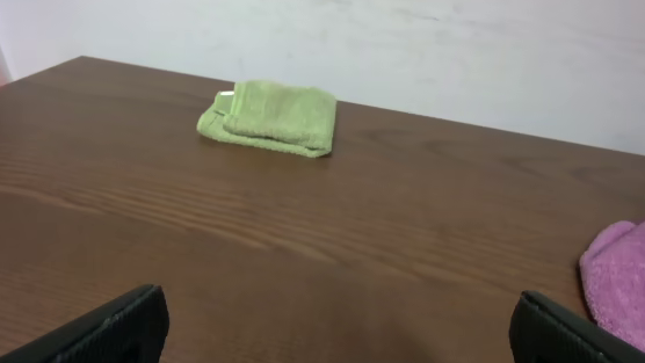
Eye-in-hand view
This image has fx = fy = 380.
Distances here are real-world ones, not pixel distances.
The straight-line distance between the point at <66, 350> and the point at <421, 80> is 596 millimetres.
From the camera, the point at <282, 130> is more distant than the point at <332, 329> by 193 millimetres.
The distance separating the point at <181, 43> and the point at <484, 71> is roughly 494 millimetres.
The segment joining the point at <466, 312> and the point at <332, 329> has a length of 110 millimetres.
